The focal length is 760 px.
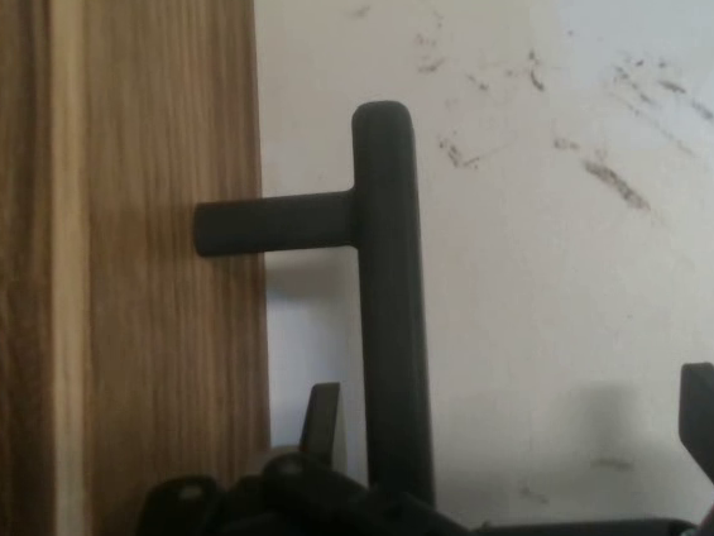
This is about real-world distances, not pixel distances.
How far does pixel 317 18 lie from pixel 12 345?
175 mm

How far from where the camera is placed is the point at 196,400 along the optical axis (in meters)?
0.182

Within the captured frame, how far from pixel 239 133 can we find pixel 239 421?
0.085 metres

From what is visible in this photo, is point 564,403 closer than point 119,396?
No

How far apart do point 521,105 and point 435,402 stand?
0.099 metres

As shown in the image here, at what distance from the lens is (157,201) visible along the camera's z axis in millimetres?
166

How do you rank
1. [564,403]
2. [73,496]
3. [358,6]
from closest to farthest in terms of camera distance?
1. [73,496]
2. [564,403]
3. [358,6]

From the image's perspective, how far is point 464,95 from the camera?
0.820 feet

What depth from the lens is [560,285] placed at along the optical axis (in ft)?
0.778

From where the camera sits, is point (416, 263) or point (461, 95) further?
point (461, 95)

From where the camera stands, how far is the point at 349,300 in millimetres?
248

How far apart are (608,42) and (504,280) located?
8.3 cm

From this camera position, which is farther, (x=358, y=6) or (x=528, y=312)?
(x=358, y=6)

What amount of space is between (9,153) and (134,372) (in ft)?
0.156

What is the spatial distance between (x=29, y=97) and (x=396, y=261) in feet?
0.271

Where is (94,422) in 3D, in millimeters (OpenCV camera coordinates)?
(-45, 27, 134)

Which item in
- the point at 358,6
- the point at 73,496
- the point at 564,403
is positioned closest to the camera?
the point at 73,496

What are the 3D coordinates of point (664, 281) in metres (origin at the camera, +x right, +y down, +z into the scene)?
(0.093, 0.004, 0.232)

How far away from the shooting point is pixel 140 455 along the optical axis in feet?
0.493

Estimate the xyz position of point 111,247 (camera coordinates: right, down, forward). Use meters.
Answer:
(-0.046, -0.004, 0.144)

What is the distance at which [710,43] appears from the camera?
239 millimetres

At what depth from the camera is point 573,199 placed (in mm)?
240

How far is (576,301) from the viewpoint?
236 millimetres
